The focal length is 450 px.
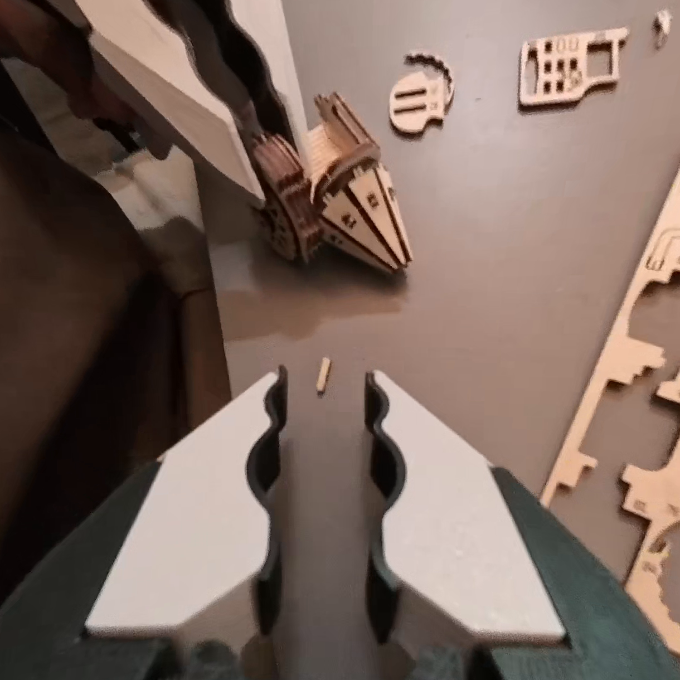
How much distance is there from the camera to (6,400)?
17.2 cm

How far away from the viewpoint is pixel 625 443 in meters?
0.145

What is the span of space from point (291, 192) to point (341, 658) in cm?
15.8

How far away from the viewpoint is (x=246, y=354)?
18.3 centimetres

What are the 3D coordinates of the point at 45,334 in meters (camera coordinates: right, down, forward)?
(-0.129, 0.001, 0.195)

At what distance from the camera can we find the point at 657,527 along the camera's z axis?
5.15 inches

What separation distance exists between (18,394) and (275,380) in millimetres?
124

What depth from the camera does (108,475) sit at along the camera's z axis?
19.7 cm

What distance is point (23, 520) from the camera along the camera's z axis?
163 mm

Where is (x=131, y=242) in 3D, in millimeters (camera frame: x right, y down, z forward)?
(-115, -49, 255)

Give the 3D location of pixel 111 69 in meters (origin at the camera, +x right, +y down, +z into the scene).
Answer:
(-0.070, -0.079, 0.151)

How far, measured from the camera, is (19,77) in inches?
49.32

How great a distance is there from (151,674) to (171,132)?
0.154m

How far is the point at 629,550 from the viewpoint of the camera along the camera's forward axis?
134 mm

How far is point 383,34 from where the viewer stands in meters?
0.223
